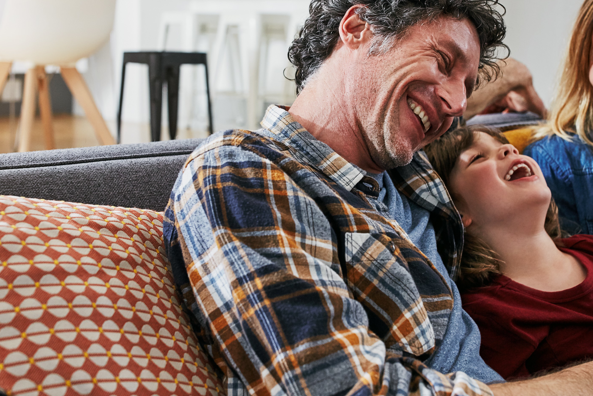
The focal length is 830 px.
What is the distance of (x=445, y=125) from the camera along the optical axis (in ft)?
3.83

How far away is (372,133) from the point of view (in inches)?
44.3

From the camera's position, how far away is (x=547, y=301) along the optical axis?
48.9 inches

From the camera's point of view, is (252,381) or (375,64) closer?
(252,381)

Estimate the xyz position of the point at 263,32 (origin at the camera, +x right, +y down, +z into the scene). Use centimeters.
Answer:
(-22, -111, 555)

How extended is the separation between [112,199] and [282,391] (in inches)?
20.5

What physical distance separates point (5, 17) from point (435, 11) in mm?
2764

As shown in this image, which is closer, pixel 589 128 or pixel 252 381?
pixel 252 381

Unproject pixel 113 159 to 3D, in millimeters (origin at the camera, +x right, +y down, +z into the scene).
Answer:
(-288, -61, 1322)

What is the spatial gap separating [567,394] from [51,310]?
54 centimetres

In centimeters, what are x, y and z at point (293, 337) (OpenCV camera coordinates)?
(0, 14, 84)

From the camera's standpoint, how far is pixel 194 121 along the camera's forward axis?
251 inches

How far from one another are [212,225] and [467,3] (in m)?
0.51

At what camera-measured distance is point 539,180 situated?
137 centimetres

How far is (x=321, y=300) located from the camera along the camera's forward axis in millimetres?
861

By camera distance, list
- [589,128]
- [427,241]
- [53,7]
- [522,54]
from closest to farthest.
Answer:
[427,241] → [589,128] → [53,7] → [522,54]

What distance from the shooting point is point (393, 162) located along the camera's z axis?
3.74 ft

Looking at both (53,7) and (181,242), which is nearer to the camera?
(181,242)

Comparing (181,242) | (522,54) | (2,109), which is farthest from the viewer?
(2,109)

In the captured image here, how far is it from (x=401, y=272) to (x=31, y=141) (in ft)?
12.4

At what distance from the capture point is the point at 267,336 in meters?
0.85

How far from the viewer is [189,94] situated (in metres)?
6.38

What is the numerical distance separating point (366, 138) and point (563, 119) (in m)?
0.79
